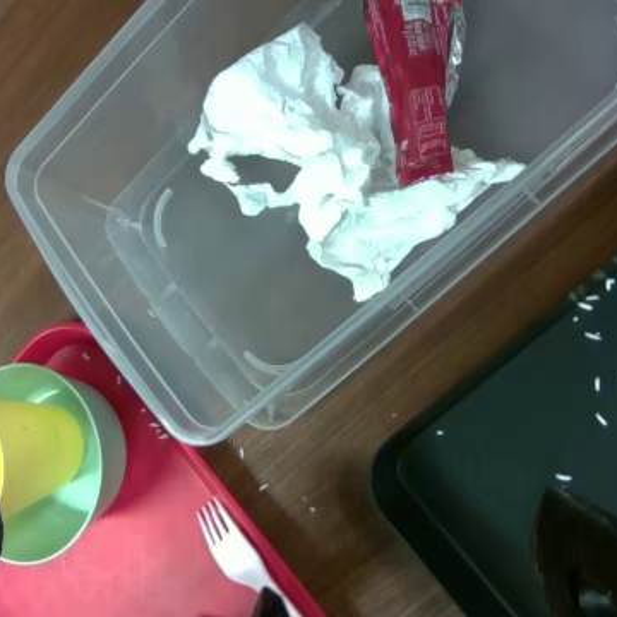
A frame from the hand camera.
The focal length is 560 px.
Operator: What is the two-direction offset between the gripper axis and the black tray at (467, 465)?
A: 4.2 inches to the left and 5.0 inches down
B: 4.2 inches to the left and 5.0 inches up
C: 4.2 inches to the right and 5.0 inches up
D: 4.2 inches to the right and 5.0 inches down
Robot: D: 4.2 inches to the right and 5.0 inches down
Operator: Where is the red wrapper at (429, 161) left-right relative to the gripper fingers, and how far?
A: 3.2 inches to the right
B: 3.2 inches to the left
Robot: A: 3.2 inches to the right
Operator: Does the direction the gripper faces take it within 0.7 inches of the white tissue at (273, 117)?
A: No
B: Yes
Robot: A: No
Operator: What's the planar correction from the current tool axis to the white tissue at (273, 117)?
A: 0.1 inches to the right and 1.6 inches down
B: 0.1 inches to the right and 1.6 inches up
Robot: B: 0.1 inches to the right and 1.6 inches up
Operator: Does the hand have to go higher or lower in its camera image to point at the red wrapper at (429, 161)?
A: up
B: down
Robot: A: up
